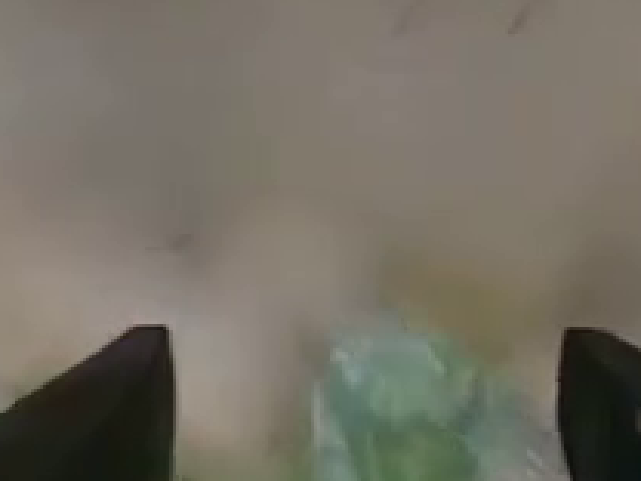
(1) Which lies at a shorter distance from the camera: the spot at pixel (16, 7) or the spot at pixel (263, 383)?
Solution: the spot at pixel (16, 7)
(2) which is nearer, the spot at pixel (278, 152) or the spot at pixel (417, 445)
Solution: the spot at pixel (278, 152)
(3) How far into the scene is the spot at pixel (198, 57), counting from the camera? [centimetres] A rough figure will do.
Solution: 10 cm
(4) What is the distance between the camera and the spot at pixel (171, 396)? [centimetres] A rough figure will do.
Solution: 10 cm
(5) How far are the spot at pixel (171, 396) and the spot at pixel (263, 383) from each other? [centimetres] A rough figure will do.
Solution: 3 cm
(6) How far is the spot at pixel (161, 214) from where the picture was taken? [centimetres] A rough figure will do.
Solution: 11 cm
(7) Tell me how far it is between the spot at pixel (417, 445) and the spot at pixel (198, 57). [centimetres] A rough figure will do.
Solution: 6 cm
